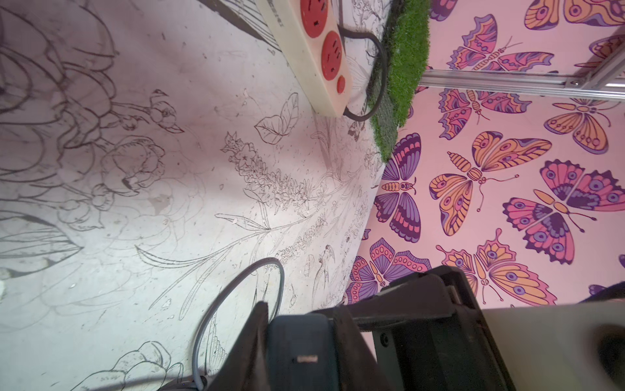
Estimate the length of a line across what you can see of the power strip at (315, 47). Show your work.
Physical size ~ 5.2 cm
Edge pixels: (288, 63), (339, 35)
Size in pixels = sqrt((339 - 288)**2 + (63 - 35)**2) = 58 px
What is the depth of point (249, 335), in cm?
7.4
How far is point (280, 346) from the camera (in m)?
0.081
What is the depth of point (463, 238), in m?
0.617
